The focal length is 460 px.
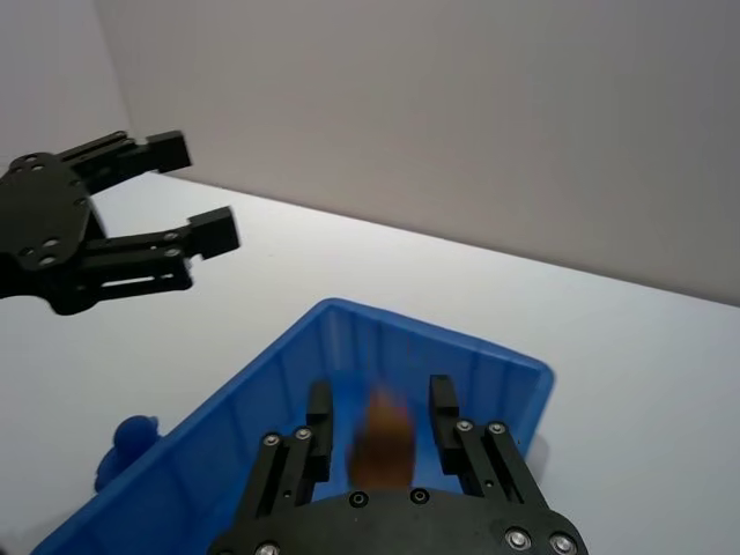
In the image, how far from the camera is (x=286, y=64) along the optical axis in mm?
583

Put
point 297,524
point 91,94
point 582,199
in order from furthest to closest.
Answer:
point 91,94, point 582,199, point 297,524

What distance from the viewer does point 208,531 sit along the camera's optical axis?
0.912ft

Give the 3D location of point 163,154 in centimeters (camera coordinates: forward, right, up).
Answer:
(23.7, -10.8, 6.5)

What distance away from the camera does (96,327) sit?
1.529ft

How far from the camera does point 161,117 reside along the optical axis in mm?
767

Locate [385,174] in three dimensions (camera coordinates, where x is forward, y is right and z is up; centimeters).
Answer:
(58.7, 2.2, 13.4)

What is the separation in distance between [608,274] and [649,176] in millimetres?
114

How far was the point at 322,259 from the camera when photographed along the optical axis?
550 millimetres

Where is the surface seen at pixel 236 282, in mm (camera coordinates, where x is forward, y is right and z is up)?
(520, -151, -6)

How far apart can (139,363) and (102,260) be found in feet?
0.918

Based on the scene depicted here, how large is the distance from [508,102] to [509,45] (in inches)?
2.08

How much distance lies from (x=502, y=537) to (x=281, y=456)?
2.63 inches

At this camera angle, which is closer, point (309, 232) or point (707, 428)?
point (707, 428)

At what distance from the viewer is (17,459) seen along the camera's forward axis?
34.3cm

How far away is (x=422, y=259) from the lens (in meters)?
0.538

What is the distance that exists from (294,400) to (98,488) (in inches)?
5.31

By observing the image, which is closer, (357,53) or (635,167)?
(635,167)

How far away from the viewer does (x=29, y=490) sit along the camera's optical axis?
1.048ft

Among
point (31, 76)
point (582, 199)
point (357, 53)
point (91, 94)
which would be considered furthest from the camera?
point (91, 94)

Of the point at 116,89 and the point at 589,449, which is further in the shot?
the point at 116,89

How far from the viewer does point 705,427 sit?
328 millimetres

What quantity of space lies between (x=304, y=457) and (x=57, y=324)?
0.460 metres
